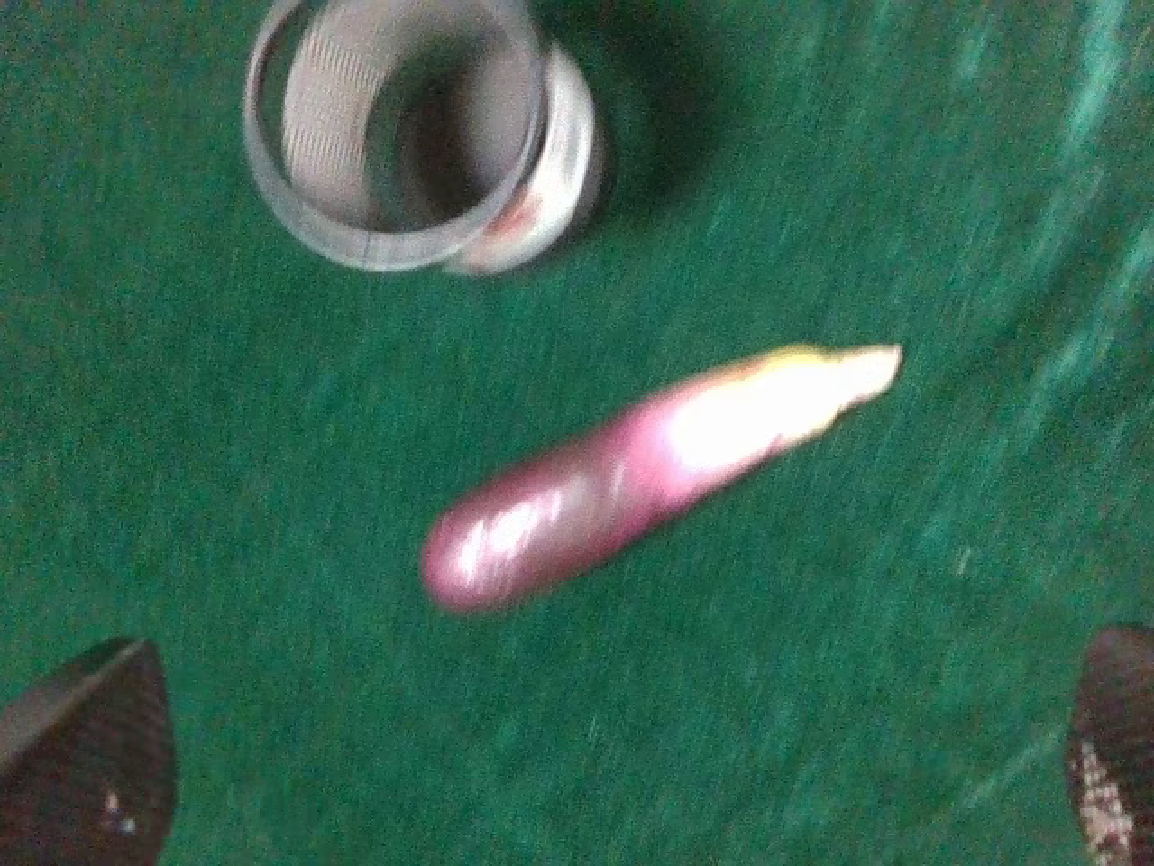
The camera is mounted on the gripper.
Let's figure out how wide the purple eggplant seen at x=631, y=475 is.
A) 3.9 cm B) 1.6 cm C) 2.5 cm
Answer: A
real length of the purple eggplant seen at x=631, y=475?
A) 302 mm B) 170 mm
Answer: B
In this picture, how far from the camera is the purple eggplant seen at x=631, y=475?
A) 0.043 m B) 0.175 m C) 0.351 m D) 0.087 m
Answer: C
